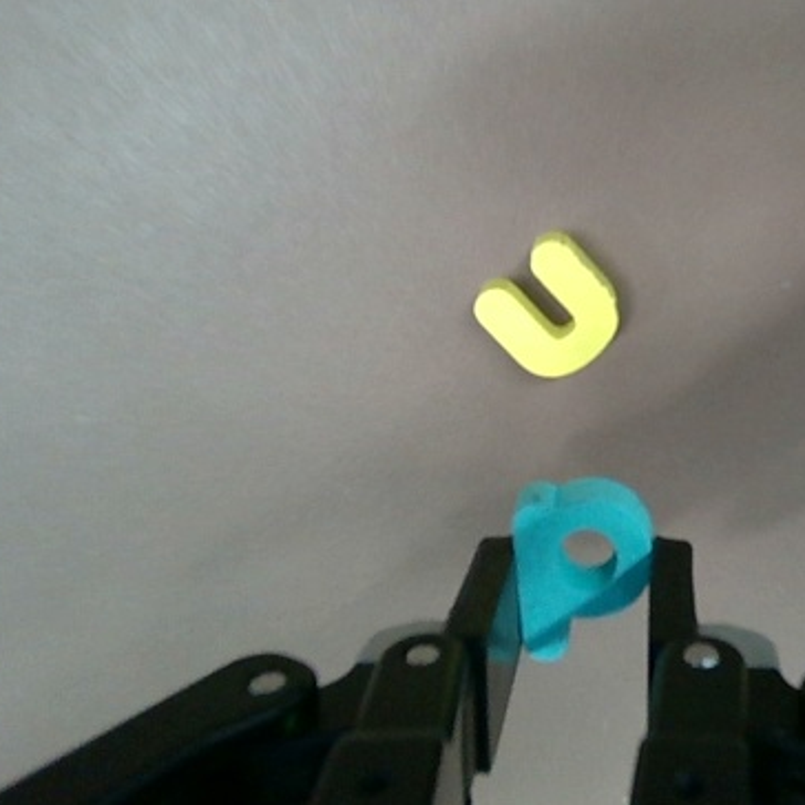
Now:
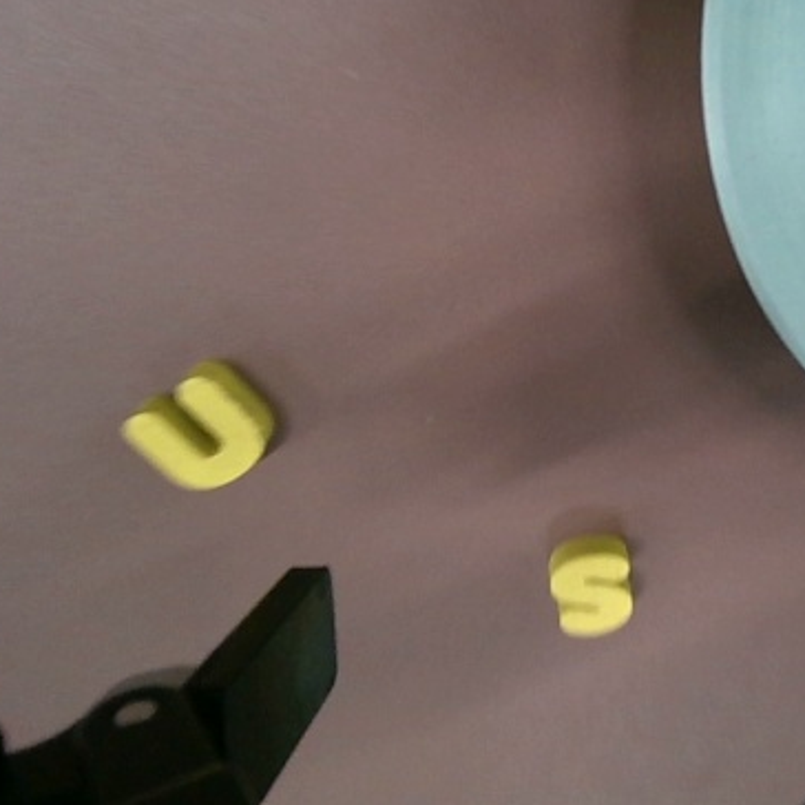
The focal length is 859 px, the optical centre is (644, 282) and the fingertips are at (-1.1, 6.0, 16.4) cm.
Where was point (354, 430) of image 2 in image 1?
[709, 302]
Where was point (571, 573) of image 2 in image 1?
out of view
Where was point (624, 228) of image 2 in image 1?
out of view
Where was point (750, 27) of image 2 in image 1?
out of view
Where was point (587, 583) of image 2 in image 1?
out of view
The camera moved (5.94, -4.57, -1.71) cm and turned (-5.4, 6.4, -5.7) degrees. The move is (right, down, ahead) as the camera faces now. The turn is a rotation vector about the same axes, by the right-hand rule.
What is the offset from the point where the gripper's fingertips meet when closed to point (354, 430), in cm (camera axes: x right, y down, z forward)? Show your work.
Match in image 1: (709, 302)
Lens distortion: small
With the camera's turn undone = (709, 302) rotated by (5.4, -6.4, 5.7) degrees = (615, 223)
Shift in x = 615 - 354 = 261 px
Pixels from centre = 615 - 644 = -29 px
Depth = (focal length · move right - pixels from centre · move ahead) / shift = (859 · 5.94 - (-29) · (-1.71)) / 261 = (5102.46 - 49.59) / 261 = 5052.87 / 261 = 19.4 cm
Right of the camera = (x - centre x) · depth / focal length = (354 - 644) · 19.4 / 859 = -6.5 cm
Down from the camera = (y - centre y) · depth / focal length = (430 - 282) · 19.4 / 859 = 3.3 cm
From the fingertips = (right, down, depth) - fingertips = (-6.5, 3.3, 19.4) - (-1.1, 6.0, 16.4) = (-5.4, -2.7, 3.0) cm
Between the fingers? no
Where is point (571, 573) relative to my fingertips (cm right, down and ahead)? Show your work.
Match in image 1: out of view, so can't triangulate
Depth ≈ 21.0 cm
Right of the camera = (x - centre x) · depth / focal length = (571 - 644) · 21.0 / 859 = -1.8 cm
Down from the camera = (y - centre y) · depth / focal length = (573 - 282) · 21.0 / 859 = 7.1 cm
From the fingertips = (right, down, depth) - fingertips = (-1.8, 7.1, 21.0) - (-1.1, 6.0, 16.4) = (-0.7, 1.1, 4.6) cm
Between the fingers? no
